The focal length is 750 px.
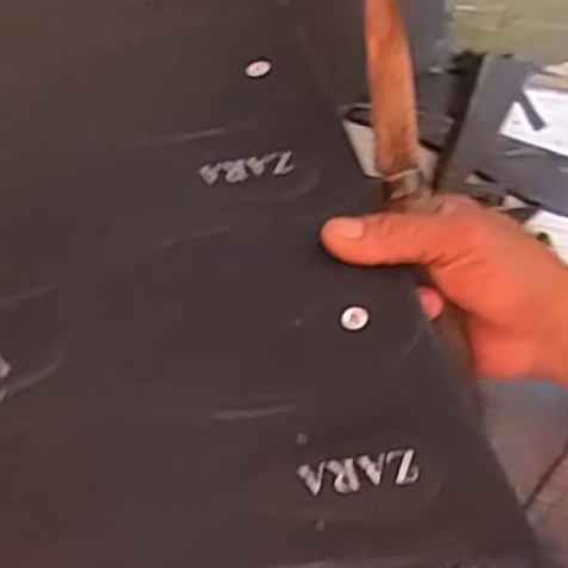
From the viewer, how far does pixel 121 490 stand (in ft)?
0.903

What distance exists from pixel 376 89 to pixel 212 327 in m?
0.138

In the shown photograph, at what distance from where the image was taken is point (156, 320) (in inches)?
13.25

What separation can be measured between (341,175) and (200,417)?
147 millimetres

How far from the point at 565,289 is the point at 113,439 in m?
0.205

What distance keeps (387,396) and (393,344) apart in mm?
28

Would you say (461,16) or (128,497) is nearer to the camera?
(128,497)

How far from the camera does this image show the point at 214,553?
260 millimetres

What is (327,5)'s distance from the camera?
66.5 cm

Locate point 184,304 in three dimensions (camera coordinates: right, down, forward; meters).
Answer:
(-0.046, 0.010, 0.343)

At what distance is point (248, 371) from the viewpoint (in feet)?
1.050

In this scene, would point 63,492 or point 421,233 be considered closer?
point 63,492

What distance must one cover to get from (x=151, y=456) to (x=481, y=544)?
0.129 m

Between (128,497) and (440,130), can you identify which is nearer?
(128,497)

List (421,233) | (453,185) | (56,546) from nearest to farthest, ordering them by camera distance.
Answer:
(56,546) → (421,233) → (453,185)

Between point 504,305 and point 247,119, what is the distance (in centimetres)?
16.6

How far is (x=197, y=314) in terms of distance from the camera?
33.9cm

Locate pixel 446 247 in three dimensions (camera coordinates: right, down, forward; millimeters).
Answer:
(68, -13, 348)

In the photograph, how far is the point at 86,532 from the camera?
261 millimetres

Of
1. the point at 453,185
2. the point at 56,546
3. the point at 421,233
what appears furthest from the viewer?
the point at 453,185

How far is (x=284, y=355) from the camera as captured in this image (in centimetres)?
32.6

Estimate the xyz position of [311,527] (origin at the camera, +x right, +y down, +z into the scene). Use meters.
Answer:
(0.011, 0.091, 0.275)

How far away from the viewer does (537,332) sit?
0.355 meters
